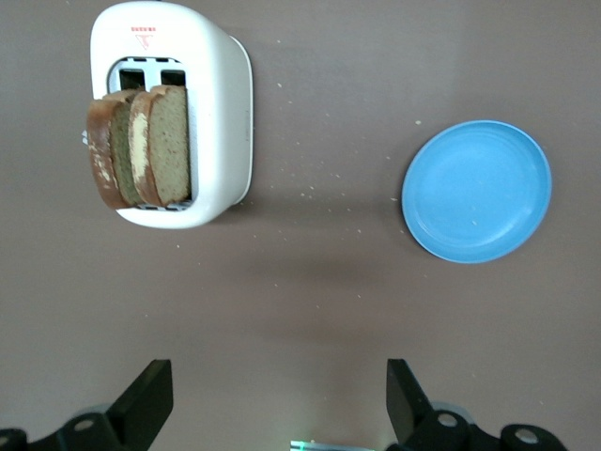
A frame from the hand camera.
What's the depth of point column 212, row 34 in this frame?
Point column 212, row 34 sits about 352 mm away.
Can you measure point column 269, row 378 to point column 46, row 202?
462 mm
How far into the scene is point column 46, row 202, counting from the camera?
It's roughly 567 mm from the lens.
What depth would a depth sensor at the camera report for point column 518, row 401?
About 611 mm.
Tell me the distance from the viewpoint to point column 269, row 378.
The camera is 631 mm from point column 269, row 378.
